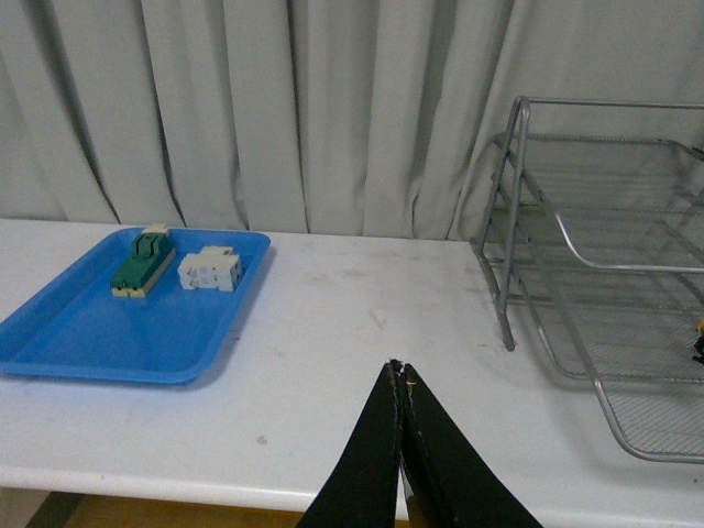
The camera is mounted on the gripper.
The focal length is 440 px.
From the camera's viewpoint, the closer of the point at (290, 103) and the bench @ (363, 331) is the bench @ (363, 331).
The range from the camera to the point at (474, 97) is 57.9 cm.
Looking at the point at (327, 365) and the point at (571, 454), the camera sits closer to the point at (571, 454).
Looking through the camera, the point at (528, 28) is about 53.8 cm away.
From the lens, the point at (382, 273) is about 65.4 cm away.
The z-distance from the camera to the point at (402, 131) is 61.3 cm.
